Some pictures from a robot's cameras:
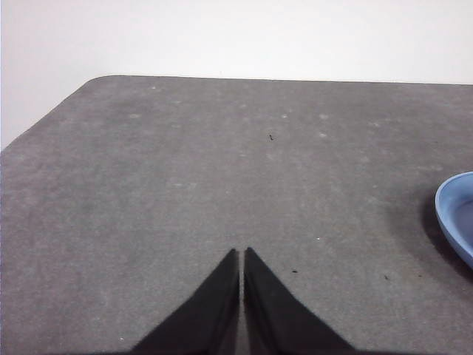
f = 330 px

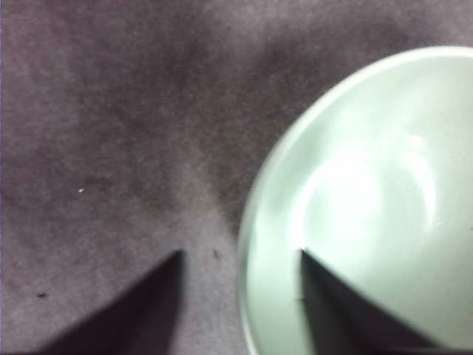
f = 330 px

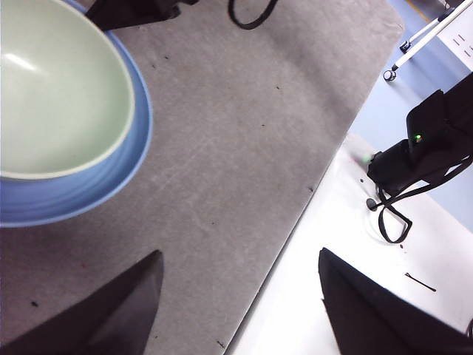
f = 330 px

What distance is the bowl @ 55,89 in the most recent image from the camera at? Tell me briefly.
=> 277 millimetres.
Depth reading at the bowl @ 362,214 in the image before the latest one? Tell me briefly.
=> It's 153 millimetres away.
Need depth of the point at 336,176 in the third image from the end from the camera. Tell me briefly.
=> 393 millimetres.
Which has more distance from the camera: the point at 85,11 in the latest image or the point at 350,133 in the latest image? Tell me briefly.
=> I think the point at 350,133 in the latest image.
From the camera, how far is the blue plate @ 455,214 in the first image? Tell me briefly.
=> 333 millimetres, roughly.
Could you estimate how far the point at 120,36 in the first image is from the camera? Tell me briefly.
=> It's about 652 millimetres away.
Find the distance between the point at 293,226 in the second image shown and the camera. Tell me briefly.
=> I'd say 145 millimetres.
